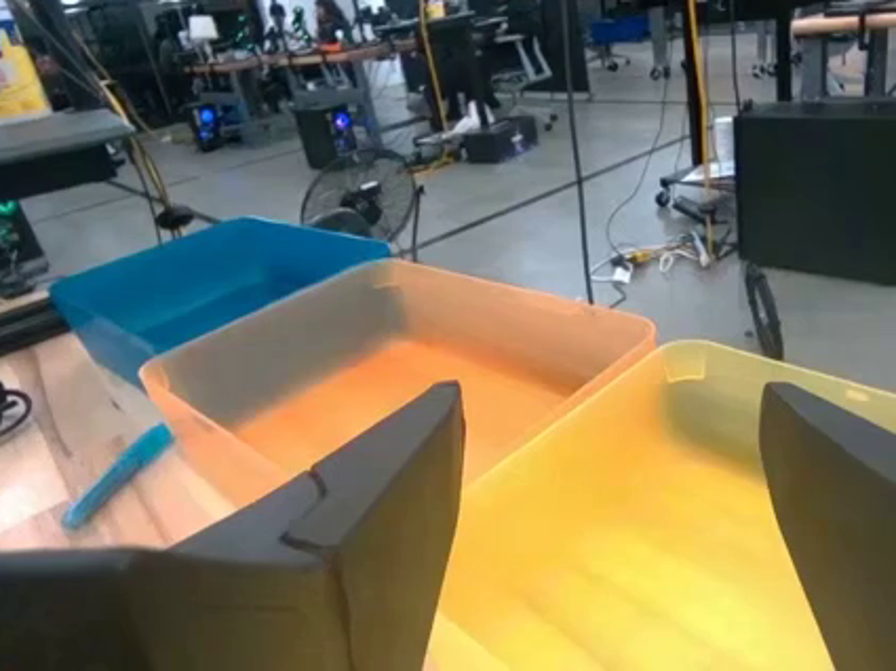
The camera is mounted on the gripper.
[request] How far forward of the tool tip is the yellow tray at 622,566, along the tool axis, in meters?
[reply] 0.142
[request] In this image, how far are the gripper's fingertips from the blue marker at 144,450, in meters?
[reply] 0.427
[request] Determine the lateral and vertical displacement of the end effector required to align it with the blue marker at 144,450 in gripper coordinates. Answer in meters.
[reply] left: 0.270 and down: 0.188
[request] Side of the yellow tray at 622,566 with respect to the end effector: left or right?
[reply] right
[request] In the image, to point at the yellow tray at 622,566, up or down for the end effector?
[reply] down
